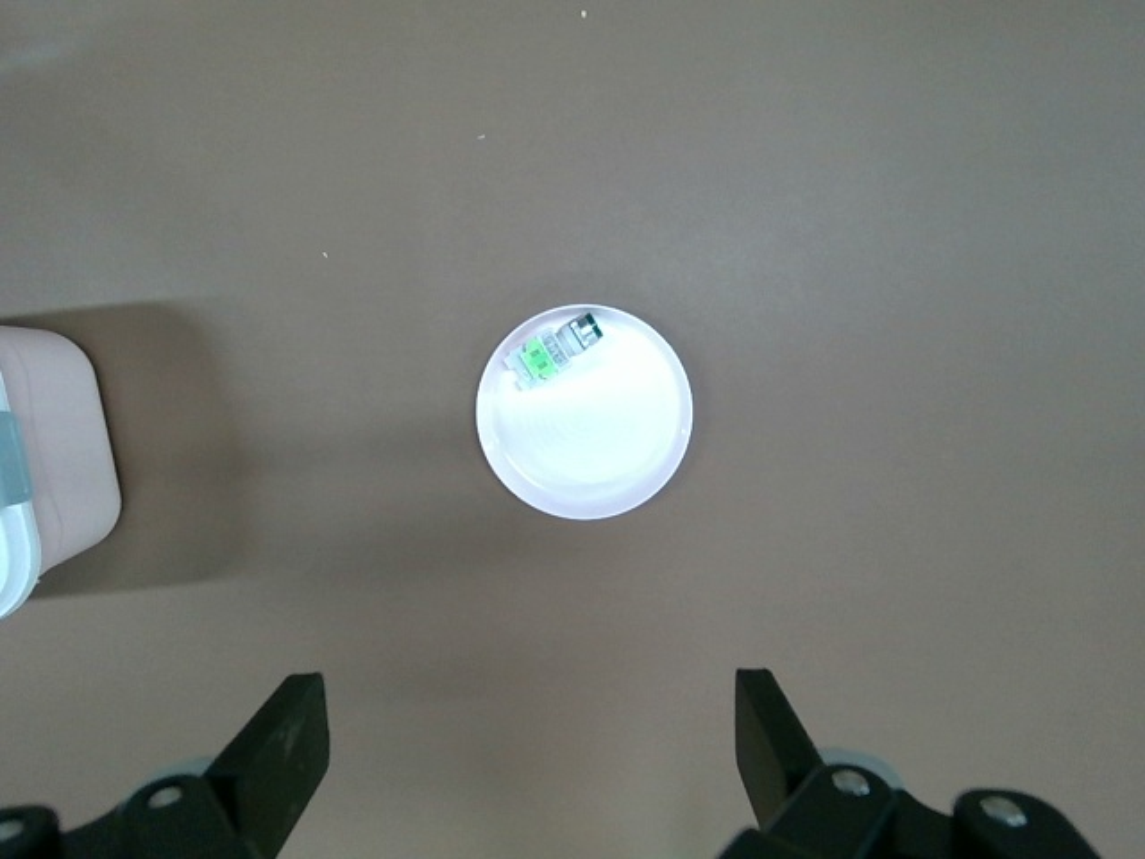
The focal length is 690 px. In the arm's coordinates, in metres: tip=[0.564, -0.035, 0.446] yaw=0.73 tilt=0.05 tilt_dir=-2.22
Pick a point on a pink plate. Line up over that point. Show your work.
Pink plate: pixel (600, 457)
Going straight down, the gripper lands at: (586, 435)
Error right in the image ≈ 0.012 m
Error up in the image ≈ -0.019 m
Image right, in the arm's axes = (cos(yaw), sin(yaw)) = (cos(0.73), sin(0.73)) = (0.745, 0.667)
Image up, in the arm's axes = (-sin(yaw), cos(yaw)) = (-0.667, 0.745)
Move = error right × image right + error up × image up = 0.012 × (0.745, 0.667) + (-0.019) × (-0.667, 0.745) = (0.022, -0.006) m
New position = tip + move = (0.564, -0.035) + (0.022, -0.006) = (0.586, -0.041) m
Length of the move = √(0.022² + (-0.006)²) = 0.023 m
Lined up before the move (within 0.02 m)? 0.023 ≥ 0.02, so no
